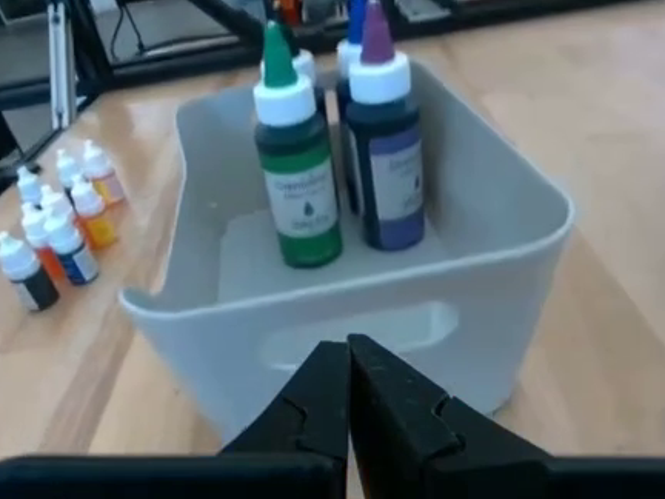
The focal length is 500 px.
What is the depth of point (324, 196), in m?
0.249
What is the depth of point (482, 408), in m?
0.182
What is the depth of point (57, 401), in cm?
23.1
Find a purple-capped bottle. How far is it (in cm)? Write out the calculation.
Position in the image: (382, 110)
Opposite edges: (349, 127), (418, 120)
Apparent size = √((418 - 349)² + (127 - 120)²) = 69 px
True size ≈ 3.1 cm
Depth = focal length × true size / apparent size = 500 × 3.1 / 69 = 22.5 cm
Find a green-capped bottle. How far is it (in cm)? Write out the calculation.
Position in the image: (290, 131)
Opposite edges: (278, 25), (308, 267)
Apparent size = √((308 - 278)² + (267 - 25)²) = 244 px
True size ≈ 11.6 cm
Depth = focal length × true size / apparent size = 500 × 11.6 / 244 = 23.8 cm
